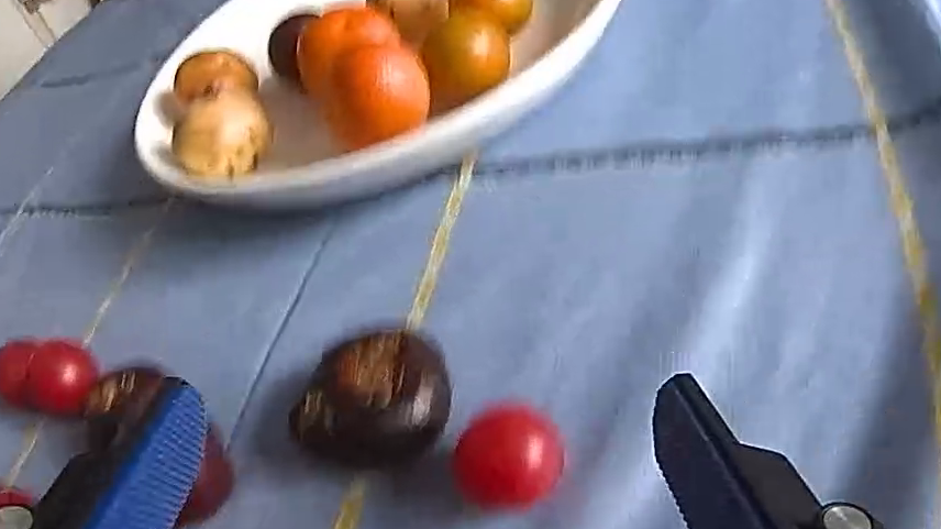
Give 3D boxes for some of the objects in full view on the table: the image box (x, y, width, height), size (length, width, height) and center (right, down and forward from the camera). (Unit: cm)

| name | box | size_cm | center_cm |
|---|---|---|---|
| red cherry tomato | [453, 404, 112, 105] | [2.5, 2.1, 2.1] | [1.1, 5.0, 16.2] |

